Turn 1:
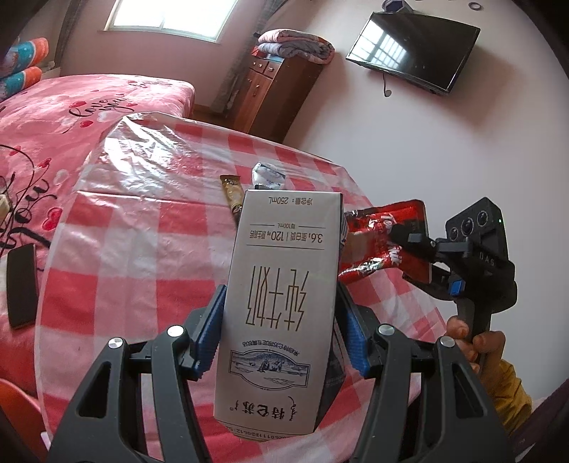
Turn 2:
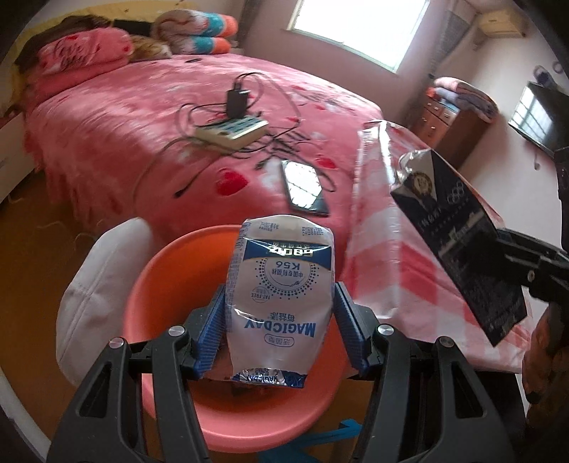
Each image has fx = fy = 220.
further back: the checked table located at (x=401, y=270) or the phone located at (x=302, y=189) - The phone
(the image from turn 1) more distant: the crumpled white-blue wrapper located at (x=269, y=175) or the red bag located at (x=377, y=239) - The crumpled white-blue wrapper
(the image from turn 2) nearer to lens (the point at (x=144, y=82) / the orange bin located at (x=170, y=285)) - The orange bin located at (x=170, y=285)
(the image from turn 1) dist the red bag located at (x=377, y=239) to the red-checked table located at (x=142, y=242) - 0.217 meters
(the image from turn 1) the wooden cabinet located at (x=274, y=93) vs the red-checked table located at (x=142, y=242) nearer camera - The red-checked table
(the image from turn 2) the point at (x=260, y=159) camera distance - 0.380 meters
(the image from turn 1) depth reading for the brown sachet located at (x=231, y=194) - 0.283 meters
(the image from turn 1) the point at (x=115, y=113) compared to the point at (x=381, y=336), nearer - The point at (x=381, y=336)
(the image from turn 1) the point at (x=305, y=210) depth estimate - 0.108 meters
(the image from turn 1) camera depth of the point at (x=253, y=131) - 1.550 meters
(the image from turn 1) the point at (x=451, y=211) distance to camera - 0.617 meters
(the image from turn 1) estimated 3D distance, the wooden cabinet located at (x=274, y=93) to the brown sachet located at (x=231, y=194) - 1.438 meters
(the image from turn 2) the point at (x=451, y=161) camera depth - 1.328 meters
